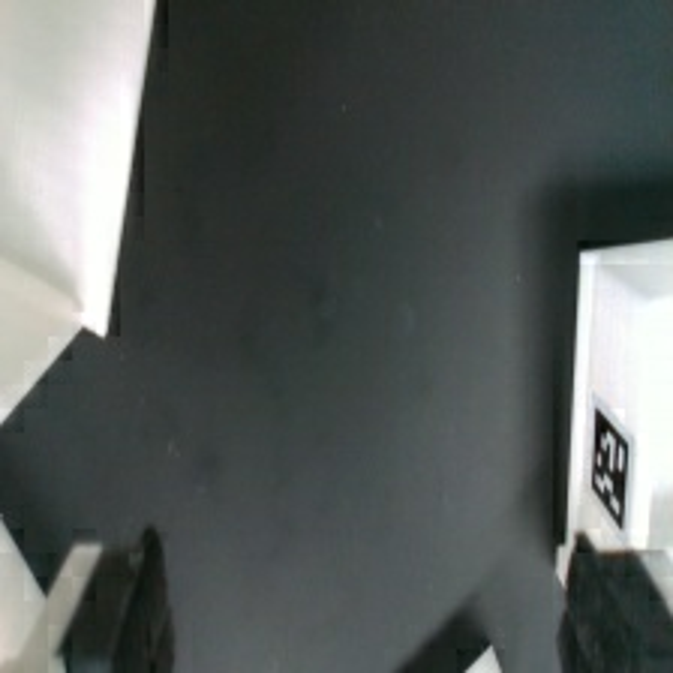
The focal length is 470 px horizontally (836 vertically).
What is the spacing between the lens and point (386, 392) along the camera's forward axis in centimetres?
19.9

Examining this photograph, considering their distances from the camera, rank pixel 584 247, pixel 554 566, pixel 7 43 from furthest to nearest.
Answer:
pixel 554 566 → pixel 584 247 → pixel 7 43

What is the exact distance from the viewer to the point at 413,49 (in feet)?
0.583

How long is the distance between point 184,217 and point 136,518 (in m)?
0.075

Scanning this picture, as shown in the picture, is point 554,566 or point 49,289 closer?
point 49,289

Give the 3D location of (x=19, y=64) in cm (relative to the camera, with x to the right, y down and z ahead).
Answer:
(-11.4, -5.3, 16.8)

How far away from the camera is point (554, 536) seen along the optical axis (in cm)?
21.6

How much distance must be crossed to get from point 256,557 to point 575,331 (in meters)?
0.146

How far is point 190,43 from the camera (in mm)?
172

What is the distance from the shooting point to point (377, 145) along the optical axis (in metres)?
0.182

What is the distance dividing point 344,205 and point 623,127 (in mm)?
112

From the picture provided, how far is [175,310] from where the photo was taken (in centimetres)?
18.7

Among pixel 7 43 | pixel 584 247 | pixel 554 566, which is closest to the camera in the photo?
pixel 7 43

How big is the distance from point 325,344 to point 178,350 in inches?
2.31

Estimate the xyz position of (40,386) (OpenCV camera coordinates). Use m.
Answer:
(-0.118, 0.012, 0.188)

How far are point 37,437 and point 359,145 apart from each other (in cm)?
14.4

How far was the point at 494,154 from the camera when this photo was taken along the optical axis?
18.6 cm

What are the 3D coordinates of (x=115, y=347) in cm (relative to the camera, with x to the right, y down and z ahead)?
(-8.9, 0.4, 18.7)

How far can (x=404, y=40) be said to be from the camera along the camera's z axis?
0.581 feet

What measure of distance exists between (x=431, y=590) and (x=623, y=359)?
9.7cm

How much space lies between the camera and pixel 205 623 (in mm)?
210

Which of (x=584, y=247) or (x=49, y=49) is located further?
(x=584, y=247)
